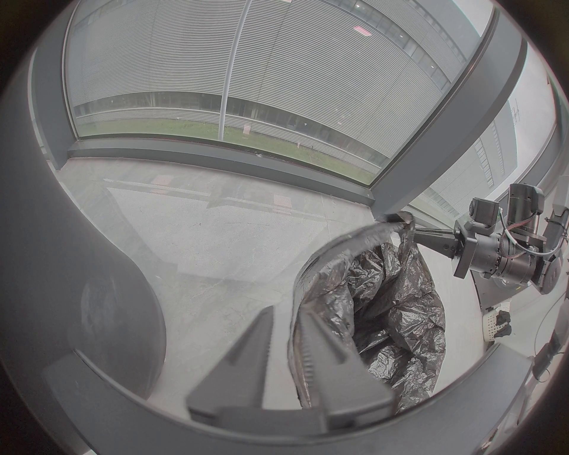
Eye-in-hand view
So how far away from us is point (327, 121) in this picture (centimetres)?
Around 42.5 centimetres.

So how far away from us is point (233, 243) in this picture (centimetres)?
Around 36.3 centimetres.

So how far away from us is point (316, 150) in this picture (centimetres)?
Around 51.6 centimetres.

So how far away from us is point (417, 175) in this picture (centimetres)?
Around 42.4 centimetres.

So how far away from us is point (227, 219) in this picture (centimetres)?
Around 39.1 centimetres.

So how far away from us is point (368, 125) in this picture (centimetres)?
Around 42.2 centimetres.

